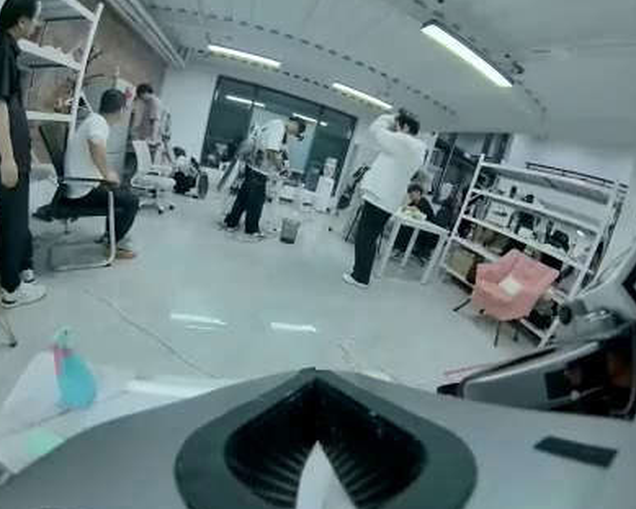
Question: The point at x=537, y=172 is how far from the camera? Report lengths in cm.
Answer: 246.6 cm

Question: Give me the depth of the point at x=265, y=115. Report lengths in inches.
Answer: 183.1 in

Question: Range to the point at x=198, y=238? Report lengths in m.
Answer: 2.454 m

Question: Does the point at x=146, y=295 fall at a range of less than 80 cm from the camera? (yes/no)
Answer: No

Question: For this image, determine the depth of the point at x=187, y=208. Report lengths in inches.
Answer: 128.1 in

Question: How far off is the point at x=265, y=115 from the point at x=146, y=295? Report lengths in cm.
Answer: 454.7 cm

